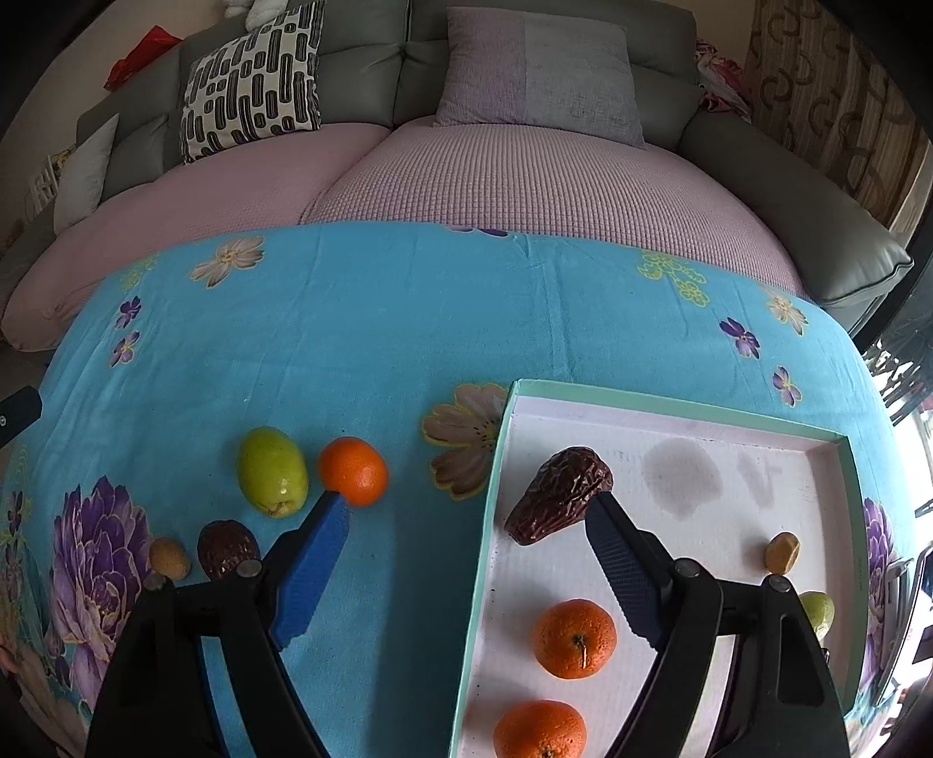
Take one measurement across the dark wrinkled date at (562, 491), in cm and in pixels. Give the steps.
True size ≈ 5.5 cm
Edge pixels: (515, 542), (598, 454)
Size in pixels = √((598 - 515)² + (542 - 454)²) = 121 px
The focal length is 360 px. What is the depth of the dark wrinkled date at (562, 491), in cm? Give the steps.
Depth = focal length · true size / size in pixels = 360 · 5.5 / 121 = 16.4 cm
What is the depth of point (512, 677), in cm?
12.8
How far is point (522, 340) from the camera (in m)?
0.237
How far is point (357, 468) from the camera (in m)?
0.159
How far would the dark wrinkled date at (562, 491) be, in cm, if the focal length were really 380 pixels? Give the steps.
Depth = focal length · true size / size in pixels = 380 · 5.5 / 121 = 17.3 cm
